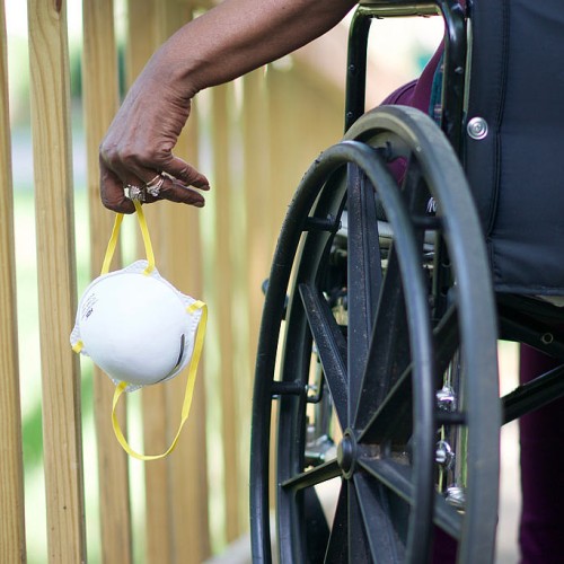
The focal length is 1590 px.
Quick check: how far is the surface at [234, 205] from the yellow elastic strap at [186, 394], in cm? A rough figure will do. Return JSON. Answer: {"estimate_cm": 86}
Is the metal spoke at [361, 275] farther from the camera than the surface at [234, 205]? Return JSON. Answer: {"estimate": false}
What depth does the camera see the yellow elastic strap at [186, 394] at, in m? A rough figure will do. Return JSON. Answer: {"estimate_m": 1.68}
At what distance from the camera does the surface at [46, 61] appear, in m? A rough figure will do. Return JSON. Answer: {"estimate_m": 1.75}
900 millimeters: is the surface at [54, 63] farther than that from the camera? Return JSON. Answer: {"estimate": true}
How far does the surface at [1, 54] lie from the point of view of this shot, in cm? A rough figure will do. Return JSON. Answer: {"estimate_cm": 171}
